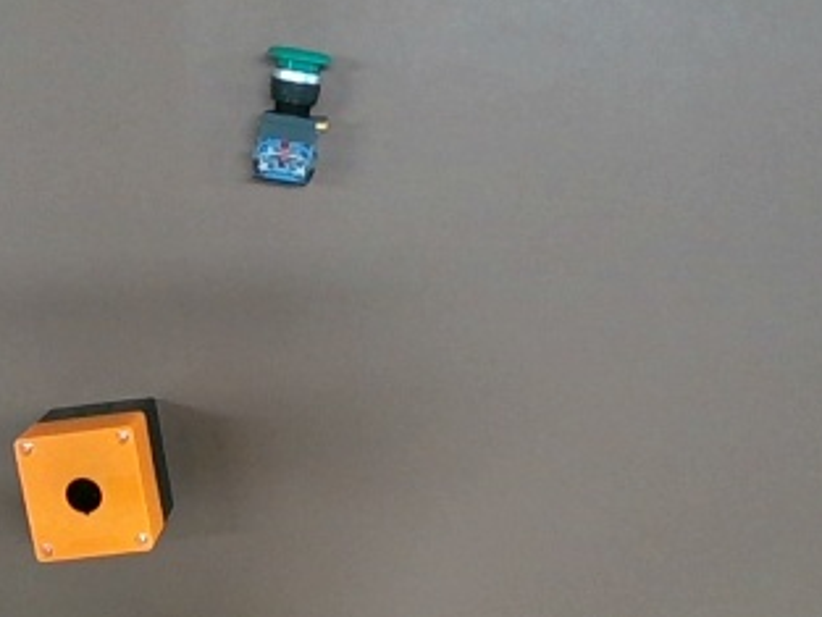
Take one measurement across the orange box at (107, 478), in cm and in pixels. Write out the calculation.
True size ~ 8.4 cm
Edge pixels: (24, 493), (166, 469)
Apparent size = sqrt((166 - 24)**2 + (493 - 469)**2) = 144 px
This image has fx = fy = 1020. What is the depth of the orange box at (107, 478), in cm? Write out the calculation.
Distance from the camera = focal length * true size / apparent size = 1020 * 8.4 / 144 = 59.5 cm
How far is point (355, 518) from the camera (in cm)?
66.4
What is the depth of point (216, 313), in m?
0.64
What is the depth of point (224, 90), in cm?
62.0
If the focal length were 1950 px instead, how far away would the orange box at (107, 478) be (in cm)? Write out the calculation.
Distance from the camera = focal length * true size / apparent size = 1950 * 8.4 / 144 = 113.8 cm
